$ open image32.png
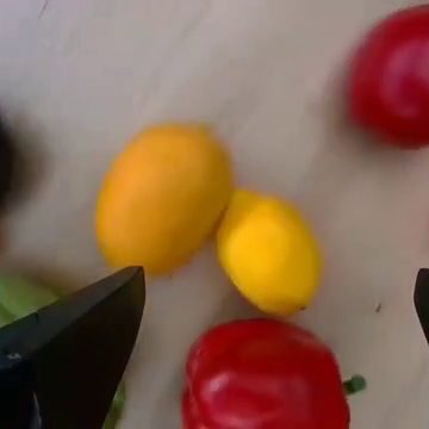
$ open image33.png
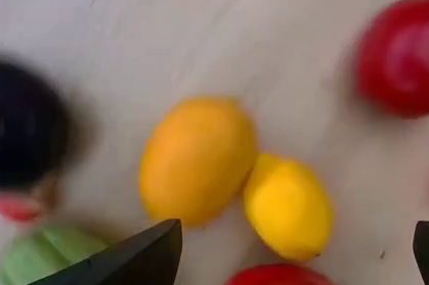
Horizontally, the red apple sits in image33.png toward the right.
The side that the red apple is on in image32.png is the right.
